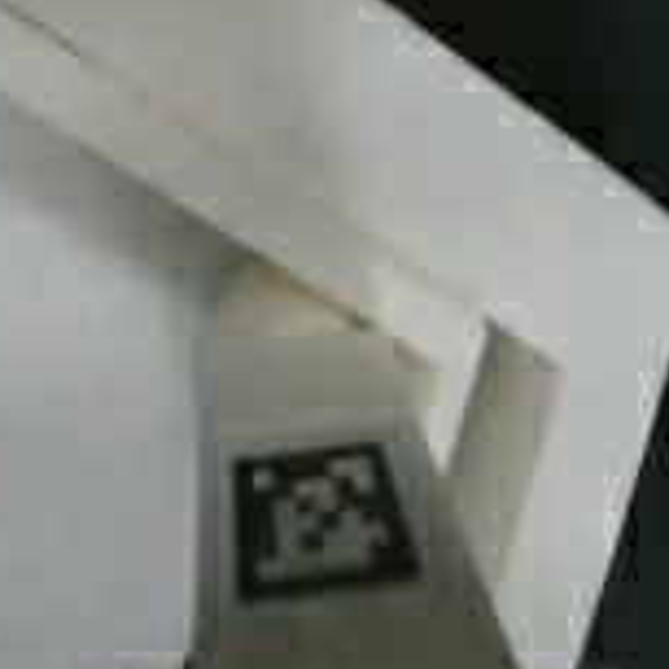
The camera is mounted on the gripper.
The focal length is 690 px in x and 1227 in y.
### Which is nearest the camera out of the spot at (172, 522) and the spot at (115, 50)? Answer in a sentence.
Comparing the spot at (172, 522) and the spot at (115, 50), the smaller distance from the camera belongs to the spot at (115, 50).

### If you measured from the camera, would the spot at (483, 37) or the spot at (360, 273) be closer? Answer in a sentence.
Between the spot at (483, 37) and the spot at (360, 273), the one that comes first in depth is the spot at (360, 273).

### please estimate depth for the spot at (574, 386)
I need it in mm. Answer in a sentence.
The distance between the camera and the spot at (574, 386) comes out to 127mm.

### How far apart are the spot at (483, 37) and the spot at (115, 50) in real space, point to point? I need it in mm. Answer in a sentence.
Measured point to point, the spot at (483, 37) and the spot at (115, 50) are 74mm apart.

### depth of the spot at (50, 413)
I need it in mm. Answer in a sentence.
The spot at (50, 413) appears at a camera distance of 135mm.

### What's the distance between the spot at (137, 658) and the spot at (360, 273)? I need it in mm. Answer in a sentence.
The actual distance between the spot at (137, 658) and the spot at (360, 273) is close to 73mm.

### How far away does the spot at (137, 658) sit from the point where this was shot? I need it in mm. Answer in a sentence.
The spot at (137, 658) appears at a camera distance of 148mm.

